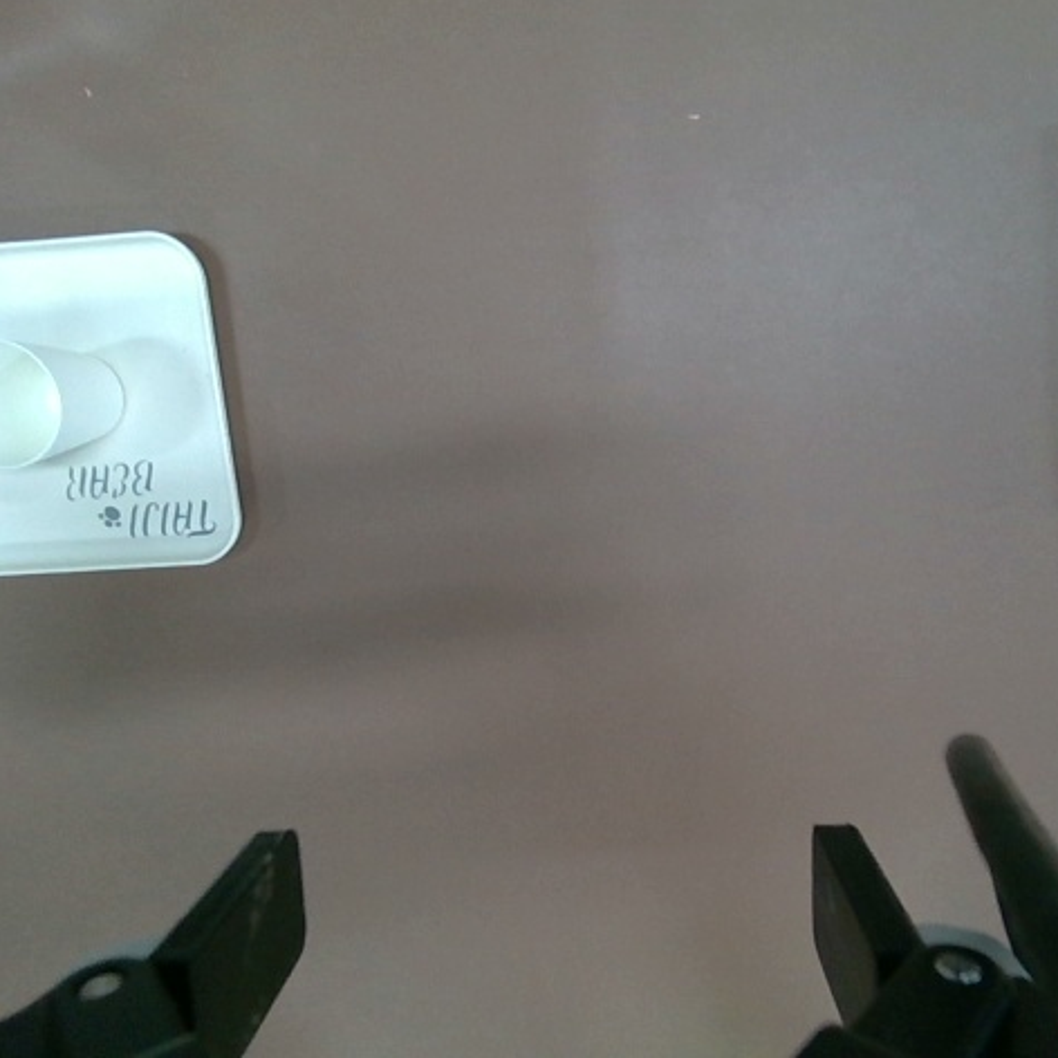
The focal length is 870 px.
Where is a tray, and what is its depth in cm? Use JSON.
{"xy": [137, 521], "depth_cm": 59.6}
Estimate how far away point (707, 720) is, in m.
0.609
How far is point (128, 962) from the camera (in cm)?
10.7
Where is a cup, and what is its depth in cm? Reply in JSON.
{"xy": [3, 404], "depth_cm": 53.9}
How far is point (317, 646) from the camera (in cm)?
61.2
